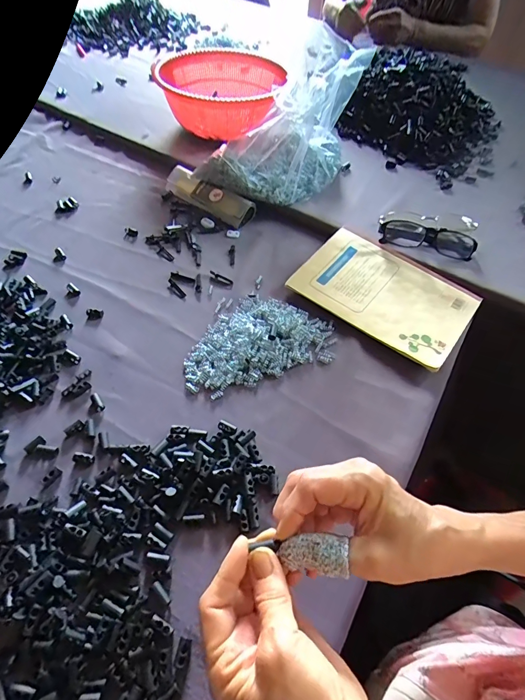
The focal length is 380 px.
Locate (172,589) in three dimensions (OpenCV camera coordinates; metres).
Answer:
(-0.070, 0.186, 0.293)

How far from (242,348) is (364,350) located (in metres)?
0.143

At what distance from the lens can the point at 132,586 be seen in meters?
0.293

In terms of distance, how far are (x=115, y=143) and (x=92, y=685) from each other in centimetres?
77.6

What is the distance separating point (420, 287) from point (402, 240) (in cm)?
8.0

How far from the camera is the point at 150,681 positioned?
259mm

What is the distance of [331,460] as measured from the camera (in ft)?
1.178

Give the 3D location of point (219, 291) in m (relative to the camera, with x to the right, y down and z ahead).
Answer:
(-0.056, -0.077, 0.491)

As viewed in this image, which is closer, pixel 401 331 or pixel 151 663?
pixel 151 663

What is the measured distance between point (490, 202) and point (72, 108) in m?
0.824

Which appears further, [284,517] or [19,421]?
[19,421]

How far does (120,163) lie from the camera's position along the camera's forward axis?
666mm

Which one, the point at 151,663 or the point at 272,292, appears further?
the point at 272,292

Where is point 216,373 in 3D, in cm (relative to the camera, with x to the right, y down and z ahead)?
(-4.9, 2.6, 40.5)

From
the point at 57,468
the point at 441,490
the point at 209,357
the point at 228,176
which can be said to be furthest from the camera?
the point at 441,490

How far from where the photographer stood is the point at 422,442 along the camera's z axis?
0.375 meters

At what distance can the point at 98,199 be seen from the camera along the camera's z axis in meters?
0.608

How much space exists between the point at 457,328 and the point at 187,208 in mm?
427

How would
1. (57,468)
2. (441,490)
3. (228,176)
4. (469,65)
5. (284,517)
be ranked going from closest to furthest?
(284,517), (57,468), (228,176), (441,490), (469,65)

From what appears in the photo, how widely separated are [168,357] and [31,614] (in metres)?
0.246

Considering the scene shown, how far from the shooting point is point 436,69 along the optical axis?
2.466ft

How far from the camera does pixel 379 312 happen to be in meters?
0.461

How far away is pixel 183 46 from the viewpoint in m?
1.028
